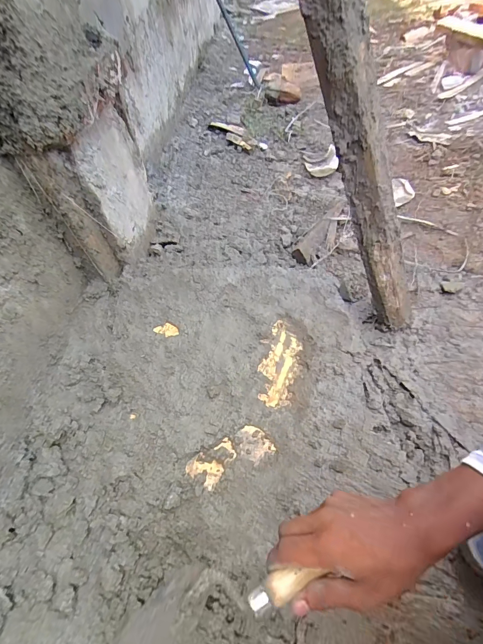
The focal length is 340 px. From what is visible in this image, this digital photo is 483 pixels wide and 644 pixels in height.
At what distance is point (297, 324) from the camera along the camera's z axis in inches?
26.29

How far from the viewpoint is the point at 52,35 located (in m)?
0.517

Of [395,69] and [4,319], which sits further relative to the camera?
[395,69]

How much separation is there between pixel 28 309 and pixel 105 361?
145 millimetres

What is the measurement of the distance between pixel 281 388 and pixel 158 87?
1.251m

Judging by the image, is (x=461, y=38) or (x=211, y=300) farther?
(x=461, y=38)

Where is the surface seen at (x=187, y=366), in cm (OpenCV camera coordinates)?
(-9.5, 7.9, 60.7)

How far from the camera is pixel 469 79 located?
133.0 cm

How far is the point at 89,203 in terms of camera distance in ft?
2.018

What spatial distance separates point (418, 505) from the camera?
318mm

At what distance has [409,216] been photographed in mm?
905

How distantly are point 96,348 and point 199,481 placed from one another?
0.289 m

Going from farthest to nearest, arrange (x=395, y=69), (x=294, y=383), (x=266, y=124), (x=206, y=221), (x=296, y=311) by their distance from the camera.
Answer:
(x=395, y=69) > (x=266, y=124) > (x=206, y=221) > (x=296, y=311) > (x=294, y=383)

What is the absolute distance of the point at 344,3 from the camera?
0.354m

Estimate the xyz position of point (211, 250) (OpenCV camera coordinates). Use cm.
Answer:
(-7.5, -17.9, 85.9)

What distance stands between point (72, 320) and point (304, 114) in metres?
1.347

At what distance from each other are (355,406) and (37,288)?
539mm

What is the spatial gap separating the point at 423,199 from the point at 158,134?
2.942 feet

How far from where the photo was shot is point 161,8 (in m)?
1.308

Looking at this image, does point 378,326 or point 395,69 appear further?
point 395,69

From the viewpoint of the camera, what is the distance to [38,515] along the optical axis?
45.3cm

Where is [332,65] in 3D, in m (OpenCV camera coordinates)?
(0.102, -0.288, 0.387)

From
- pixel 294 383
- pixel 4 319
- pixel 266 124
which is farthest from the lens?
pixel 266 124
